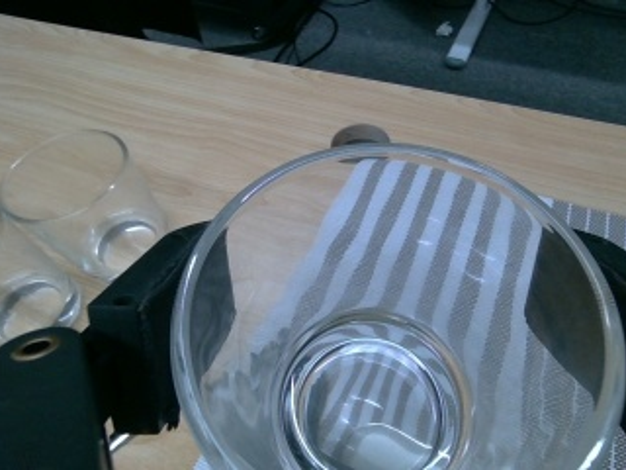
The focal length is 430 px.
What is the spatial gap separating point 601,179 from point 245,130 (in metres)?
0.294

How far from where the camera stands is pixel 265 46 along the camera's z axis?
1574 mm

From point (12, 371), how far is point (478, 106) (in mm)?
381

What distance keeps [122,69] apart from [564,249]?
49.3 cm

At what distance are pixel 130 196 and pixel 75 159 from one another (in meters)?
0.058

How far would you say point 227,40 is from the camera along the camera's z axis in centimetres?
158.1

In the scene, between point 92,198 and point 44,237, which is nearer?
point 44,237

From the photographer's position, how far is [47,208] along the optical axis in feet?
0.933

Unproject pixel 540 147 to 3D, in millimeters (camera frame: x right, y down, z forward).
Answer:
(184, -70, 328)

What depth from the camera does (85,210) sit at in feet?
0.785

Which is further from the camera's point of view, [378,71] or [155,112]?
[378,71]

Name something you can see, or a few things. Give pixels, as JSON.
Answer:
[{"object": "glass", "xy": [400, 324]}]

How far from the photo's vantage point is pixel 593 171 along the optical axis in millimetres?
308

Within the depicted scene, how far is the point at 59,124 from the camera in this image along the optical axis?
1.390ft

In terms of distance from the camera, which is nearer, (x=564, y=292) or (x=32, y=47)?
(x=564, y=292)

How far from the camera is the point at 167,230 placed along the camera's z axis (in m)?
0.326

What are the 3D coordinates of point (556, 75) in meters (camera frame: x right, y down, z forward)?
(0.788, -0.516, 1.309)

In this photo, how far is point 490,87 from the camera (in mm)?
1315
